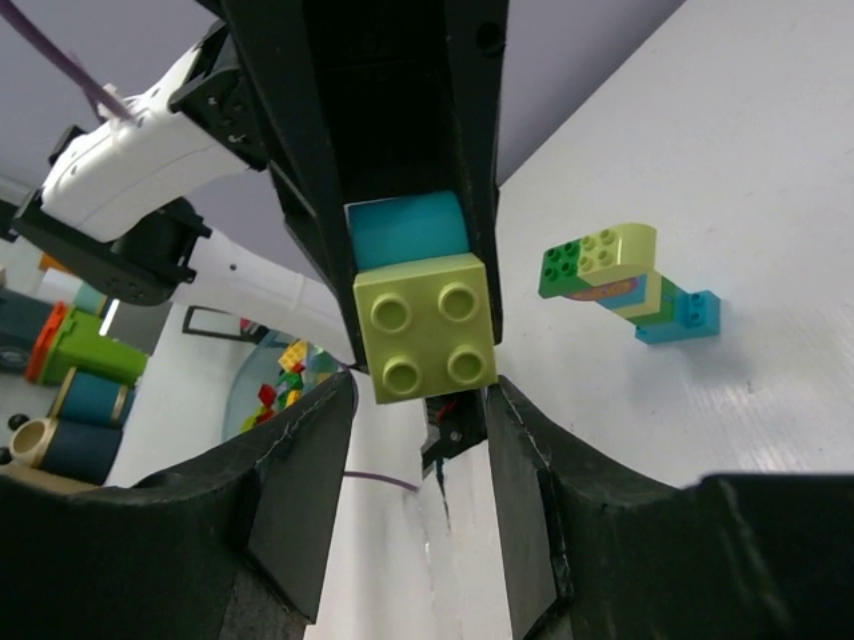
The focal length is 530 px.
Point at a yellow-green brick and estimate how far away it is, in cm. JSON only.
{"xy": [424, 320], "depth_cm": 12.6}
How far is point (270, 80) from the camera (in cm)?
13.1
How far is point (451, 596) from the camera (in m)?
0.53
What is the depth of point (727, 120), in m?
0.47
